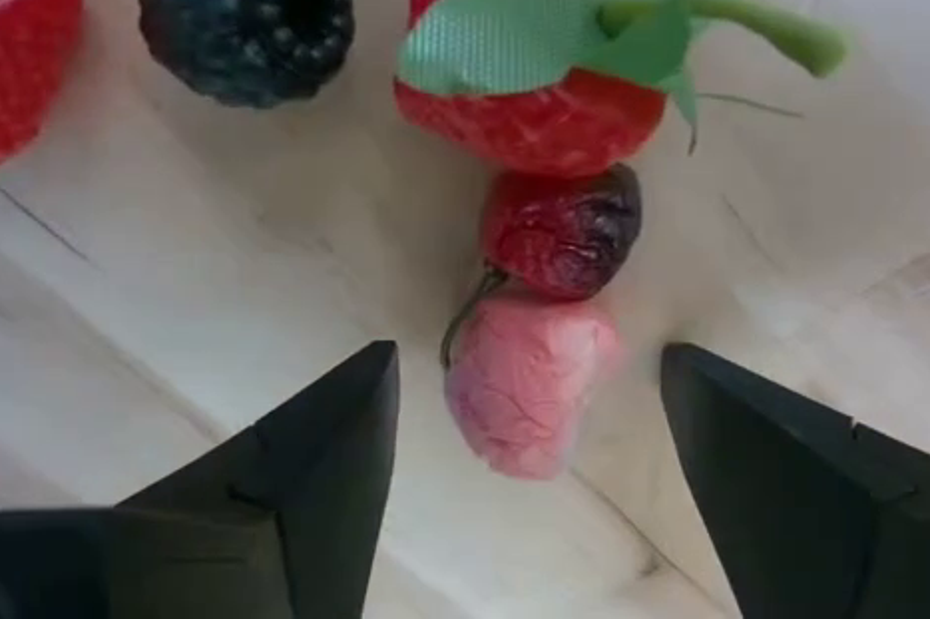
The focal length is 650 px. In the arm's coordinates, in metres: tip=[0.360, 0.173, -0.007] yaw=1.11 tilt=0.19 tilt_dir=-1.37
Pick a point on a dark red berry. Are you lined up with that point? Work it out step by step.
Dark red berry: at (564, 229)
Going straight down, the gripper lands at: (552, 372)
Error right in the image: about 0.001 m
Error up in the image: about 0.028 m
Image right, in the arm's axes = (cos(yaw), sin(yaw)) = (cos(1.11), sin(1.11)) = (0.445, 0.896)
Image up, in the arm's axes = (-sin(yaw), cos(yaw)) = (-0.896, 0.445)
Move = error right * image right + error up * image up = 0.001 * (0.445, 0.896) + 0.028 * (-0.896, 0.445) = (-0.025, 0.013) m
Goal = tip + move = (0.360, 0.173) + (-0.025, 0.013) = (0.335, 0.186) m
Length of the move = sqrt((-0.025)^2 + 0.013^2) = 0.028 m
Lined up (within 0.02 m)? 0.028 >= 0.02, so no
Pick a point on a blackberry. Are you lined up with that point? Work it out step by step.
Blackberry: at (245, 2)
Going straight down, the gripper lands at: (552, 372)
Error right in the image: about -0.040 m
Error up in the image: about 0.058 m
Image right, in the arm's axes = (cos(yaw), sin(yaw)) = (cos(1.11), sin(1.11)) = (0.445, 0.896)
Image up, in the arm's axes = (-sin(yaw), cos(yaw)) = (-0.896, 0.445)
Move = error right * image right + error up * image up = -0.040 * (0.445, 0.896) + 0.058 * (-0.896, 0.445) = (-0.070, -0.010) m
Goal = tip + move = (0.360, 0.173) + (-0.070, -0.010) = (0.290, 0.163) m
Length of the move = sqrt((-0.070)^2 + (-0.010)^2) = 0.071 m
Lined up (within 0.02 m)? 0.071 >= 0.02, so no
